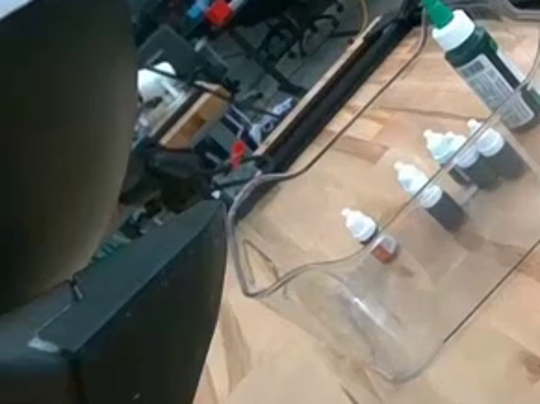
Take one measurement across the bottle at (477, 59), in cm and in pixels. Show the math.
Real size ≈ 3.0 cm
Edge pixels: (461, 74), (496, 44)
Size in the image = √((496 - 461)² + (74 - 44)²) = 46 px
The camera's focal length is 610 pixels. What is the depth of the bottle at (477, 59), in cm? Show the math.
Distance = focal length × real size / size in the image = 610 × 3.0 / 46 = 39.8 cm
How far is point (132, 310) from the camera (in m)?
0.068
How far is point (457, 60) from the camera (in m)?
0.397
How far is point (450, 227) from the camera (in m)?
0.346
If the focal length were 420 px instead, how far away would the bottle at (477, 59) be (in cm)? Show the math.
Distance = focal length × real size / size in the image = 420 × 3.0 / 46 = 27.4 cm
